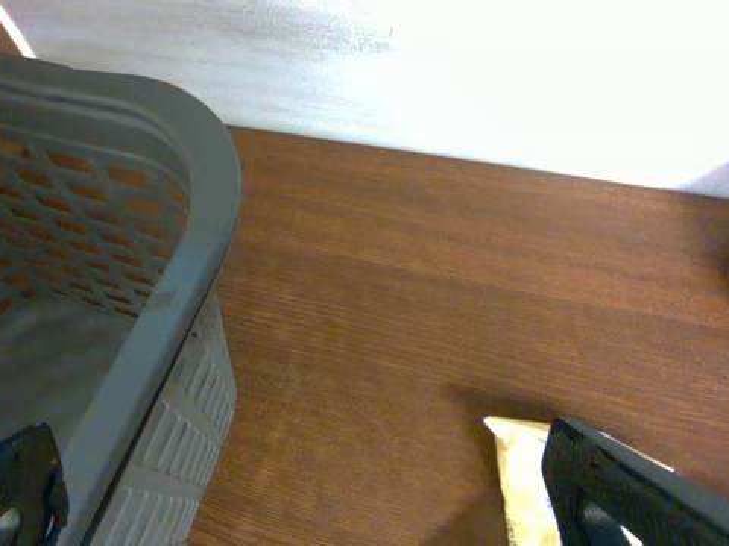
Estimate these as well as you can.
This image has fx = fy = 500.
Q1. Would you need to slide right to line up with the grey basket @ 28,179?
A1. No.

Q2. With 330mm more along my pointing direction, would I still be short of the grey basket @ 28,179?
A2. No.

